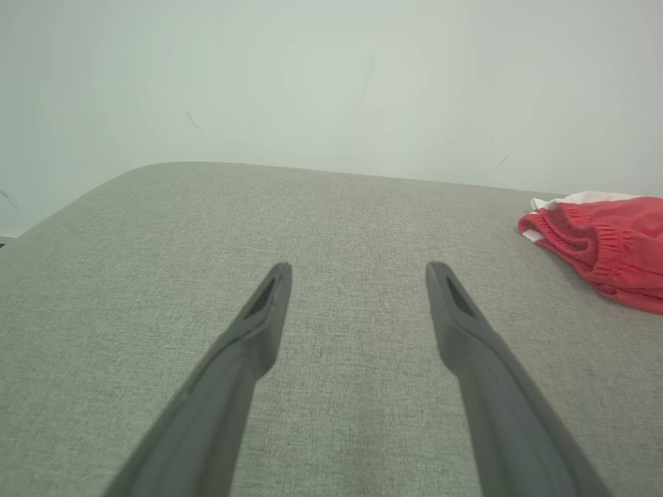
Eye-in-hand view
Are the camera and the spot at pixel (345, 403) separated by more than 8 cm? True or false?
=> True
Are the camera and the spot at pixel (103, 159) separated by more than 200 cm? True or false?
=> False
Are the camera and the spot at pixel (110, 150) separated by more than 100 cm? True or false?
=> False
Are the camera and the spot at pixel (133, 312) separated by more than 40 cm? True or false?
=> False
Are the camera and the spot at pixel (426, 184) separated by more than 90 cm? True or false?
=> False
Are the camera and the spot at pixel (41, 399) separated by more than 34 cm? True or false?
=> False
